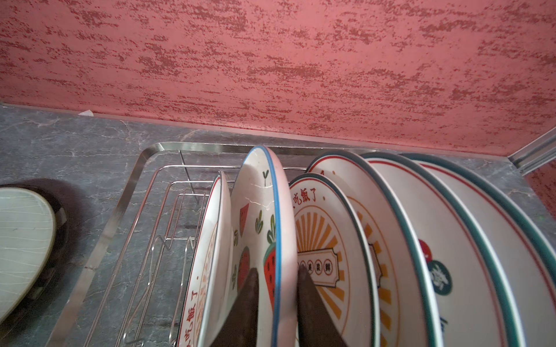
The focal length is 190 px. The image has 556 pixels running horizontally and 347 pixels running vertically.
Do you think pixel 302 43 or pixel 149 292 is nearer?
pixel 149 292

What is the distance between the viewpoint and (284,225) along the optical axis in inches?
3.46

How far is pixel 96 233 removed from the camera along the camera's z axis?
281 millimetres

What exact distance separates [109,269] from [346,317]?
298 mm

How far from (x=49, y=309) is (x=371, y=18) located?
0.527 metres

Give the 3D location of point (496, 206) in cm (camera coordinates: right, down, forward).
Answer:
(12.6, 2.0, 11.0)

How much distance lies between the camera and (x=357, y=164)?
13.5 centimetres

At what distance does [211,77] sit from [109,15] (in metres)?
0.154

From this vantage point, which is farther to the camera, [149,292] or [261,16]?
[261,16]

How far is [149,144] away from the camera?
14.85 inches

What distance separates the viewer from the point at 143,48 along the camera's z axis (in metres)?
0.318

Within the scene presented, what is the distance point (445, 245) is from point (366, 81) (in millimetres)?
290

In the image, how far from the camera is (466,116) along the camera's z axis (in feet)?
1.224

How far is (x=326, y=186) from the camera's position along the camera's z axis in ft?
0.534

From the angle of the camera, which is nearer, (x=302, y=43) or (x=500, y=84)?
(x=302, y=43)

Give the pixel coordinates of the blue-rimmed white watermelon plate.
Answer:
(258,192)

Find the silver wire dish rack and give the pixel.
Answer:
[144, 158]

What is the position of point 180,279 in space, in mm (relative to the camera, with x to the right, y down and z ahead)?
(-123, 136, 256)

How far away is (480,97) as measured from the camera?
34.2 centimetres
